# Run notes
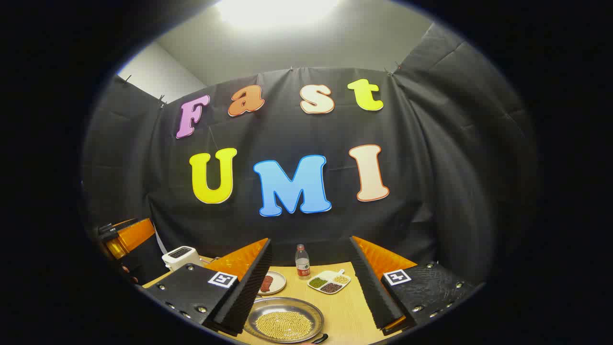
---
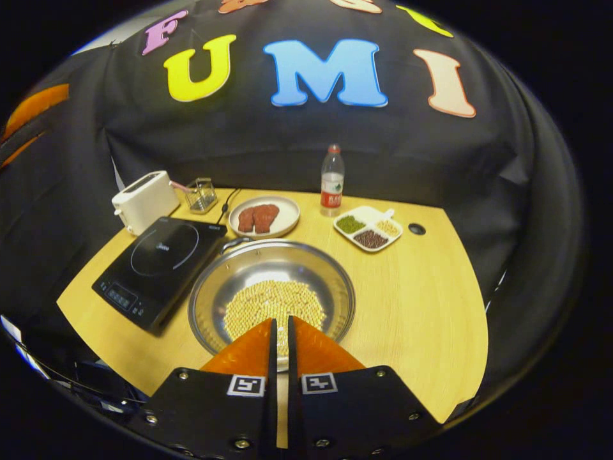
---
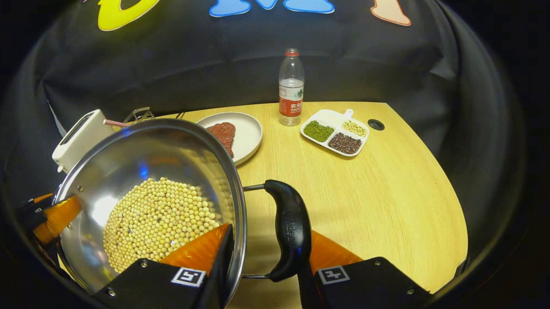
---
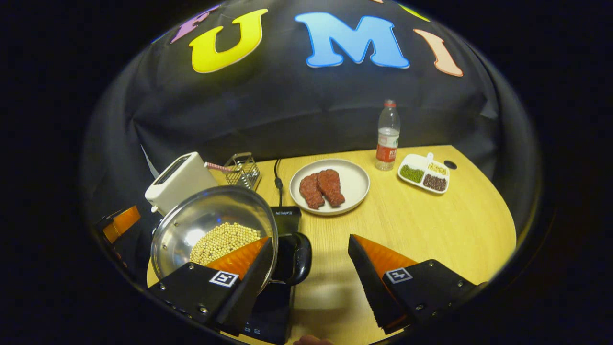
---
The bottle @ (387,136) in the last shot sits 35.8 cm from the camera.
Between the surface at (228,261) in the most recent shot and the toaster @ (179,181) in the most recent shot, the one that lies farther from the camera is the toaster @ (179,181) in the most recent shot.
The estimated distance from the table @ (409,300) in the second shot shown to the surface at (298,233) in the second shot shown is 33.9 cm.
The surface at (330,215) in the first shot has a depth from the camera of 70.2 cm.
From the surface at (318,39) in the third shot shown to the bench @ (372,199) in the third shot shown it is 48.0 cm.
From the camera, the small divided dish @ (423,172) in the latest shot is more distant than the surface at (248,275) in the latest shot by 28.0 cm.
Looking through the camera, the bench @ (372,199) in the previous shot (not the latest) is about 30.2 cm away.
